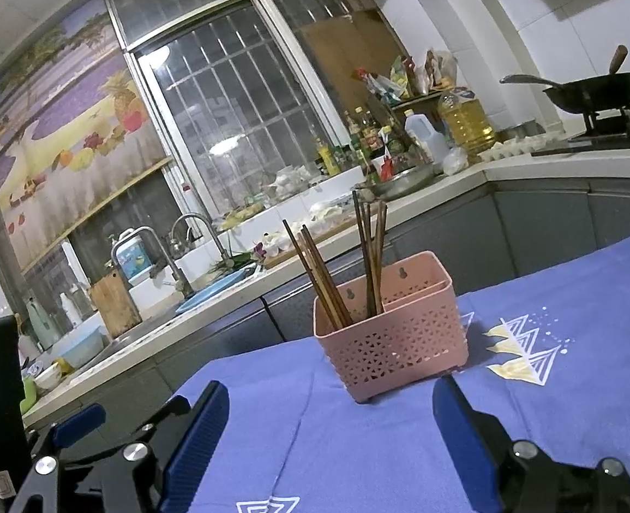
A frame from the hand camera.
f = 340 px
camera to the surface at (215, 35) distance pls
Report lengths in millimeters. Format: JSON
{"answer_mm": 1483}

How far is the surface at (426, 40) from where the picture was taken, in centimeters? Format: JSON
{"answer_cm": 118.9}

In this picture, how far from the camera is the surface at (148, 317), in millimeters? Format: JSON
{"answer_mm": 1343}

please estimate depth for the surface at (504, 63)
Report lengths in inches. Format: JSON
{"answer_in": 40.0}

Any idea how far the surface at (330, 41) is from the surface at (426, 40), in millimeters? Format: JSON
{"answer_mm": 469}

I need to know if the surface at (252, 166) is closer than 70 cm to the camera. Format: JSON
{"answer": false}

